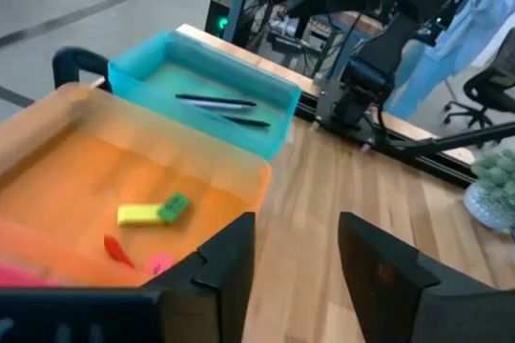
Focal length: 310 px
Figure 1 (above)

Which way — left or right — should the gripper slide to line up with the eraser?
left
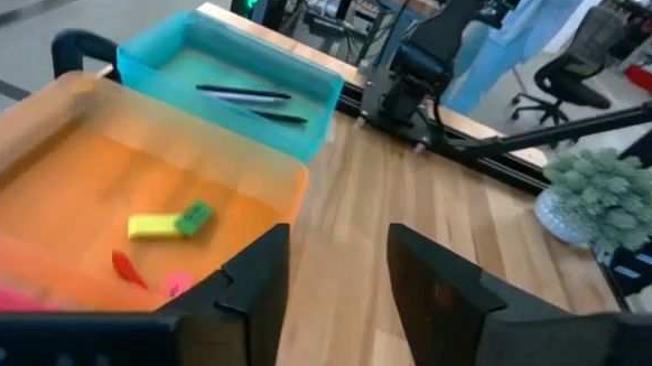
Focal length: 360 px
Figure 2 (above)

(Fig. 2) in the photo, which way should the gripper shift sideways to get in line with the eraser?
left
